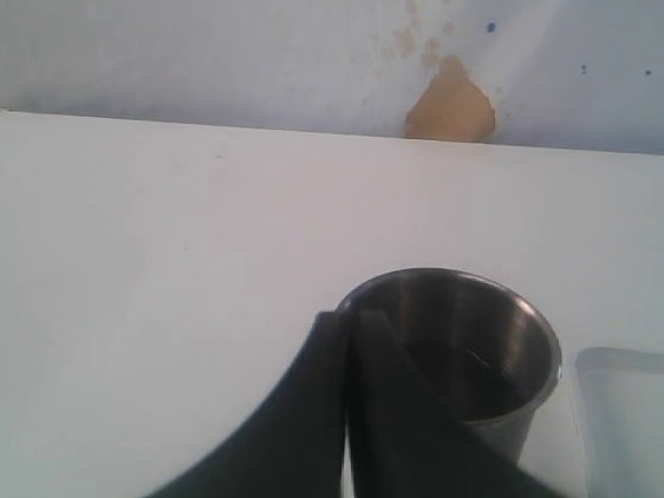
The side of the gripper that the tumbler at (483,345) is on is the right.
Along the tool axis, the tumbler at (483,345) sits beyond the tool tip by 123 millimetres.
